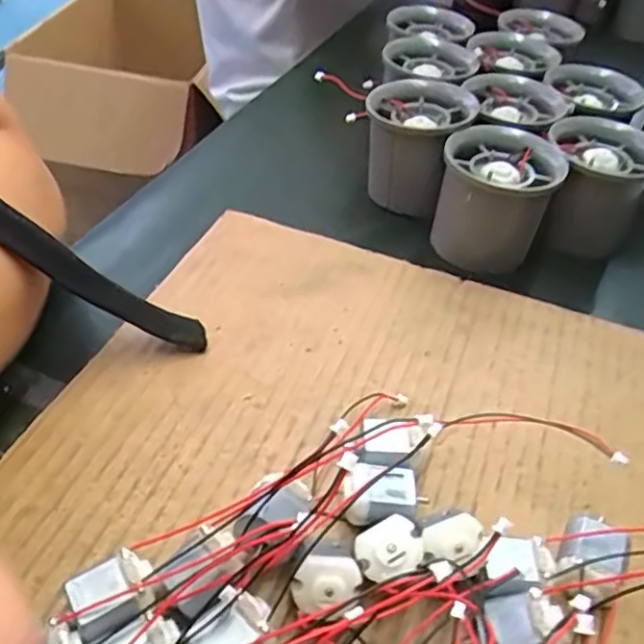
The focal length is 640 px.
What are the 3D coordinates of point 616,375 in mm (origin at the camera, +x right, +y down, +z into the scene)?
(125, 23, 270)

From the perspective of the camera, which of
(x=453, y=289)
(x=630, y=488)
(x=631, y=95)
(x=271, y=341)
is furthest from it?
(x=631, y=95)

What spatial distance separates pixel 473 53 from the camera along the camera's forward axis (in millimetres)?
374

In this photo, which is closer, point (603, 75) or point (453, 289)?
point (453, 289)

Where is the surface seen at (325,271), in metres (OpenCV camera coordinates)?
(0.002, -0.024, 0.307)

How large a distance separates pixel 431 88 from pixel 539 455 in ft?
0.673

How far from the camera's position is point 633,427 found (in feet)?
0.828

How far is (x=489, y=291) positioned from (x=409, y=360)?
6.2 cm

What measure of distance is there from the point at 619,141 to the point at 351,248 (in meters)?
0.149

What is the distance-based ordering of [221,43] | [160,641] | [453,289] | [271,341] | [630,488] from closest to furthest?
[160,641], [630,488], [271,341], [453,289], [221,43]

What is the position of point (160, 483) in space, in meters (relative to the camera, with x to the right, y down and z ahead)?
(-0.055, 0.055, 0.217)

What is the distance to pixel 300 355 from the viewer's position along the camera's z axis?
26.5 cm

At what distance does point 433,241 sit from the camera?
1.066 ft

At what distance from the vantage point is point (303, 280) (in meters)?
0.303

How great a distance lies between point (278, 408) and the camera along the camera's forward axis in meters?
0.246

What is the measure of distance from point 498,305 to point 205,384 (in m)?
0.140

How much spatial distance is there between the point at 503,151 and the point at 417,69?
3.53 inches

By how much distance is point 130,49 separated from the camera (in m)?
1.471

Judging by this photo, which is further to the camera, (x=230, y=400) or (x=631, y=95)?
(x=631, y=95)

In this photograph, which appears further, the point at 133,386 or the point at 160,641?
the point at 133,386

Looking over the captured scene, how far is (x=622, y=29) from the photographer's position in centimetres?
57.1

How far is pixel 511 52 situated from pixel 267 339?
26.5cm

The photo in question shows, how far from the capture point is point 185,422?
0.235 m
